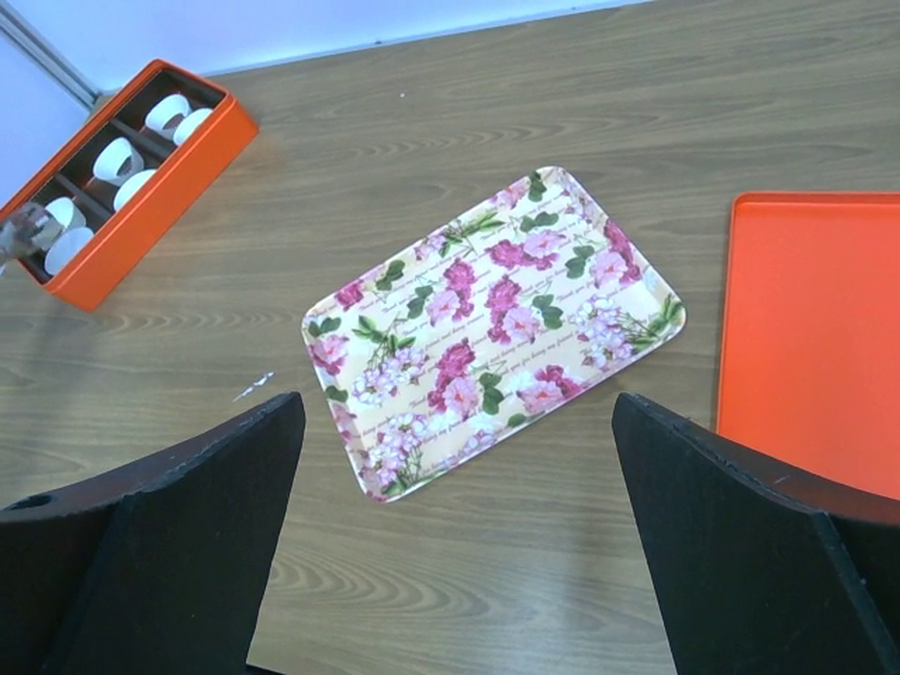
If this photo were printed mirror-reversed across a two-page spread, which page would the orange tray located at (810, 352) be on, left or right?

left

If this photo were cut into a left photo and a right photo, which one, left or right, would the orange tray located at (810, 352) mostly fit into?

right

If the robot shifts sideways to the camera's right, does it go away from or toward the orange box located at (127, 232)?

away from

